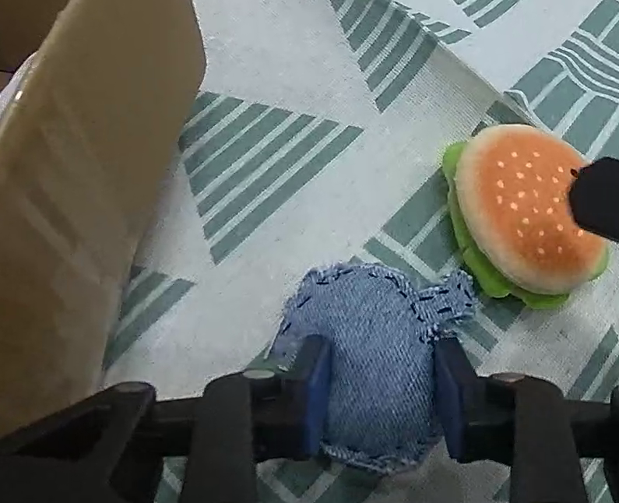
**Can you tell how far the denim pouch located at [372, 356] is from the camera (mm)?**
143 mm

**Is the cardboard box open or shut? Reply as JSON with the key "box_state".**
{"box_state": "open"}

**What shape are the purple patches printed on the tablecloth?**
They're green, not purple; striped triangles

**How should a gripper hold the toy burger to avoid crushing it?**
Gently, by its sides

**Tell me the distance from the viewpoint to pixel [441, 340]. (in mm)**
144 mm

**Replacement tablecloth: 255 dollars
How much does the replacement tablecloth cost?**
255 dollars

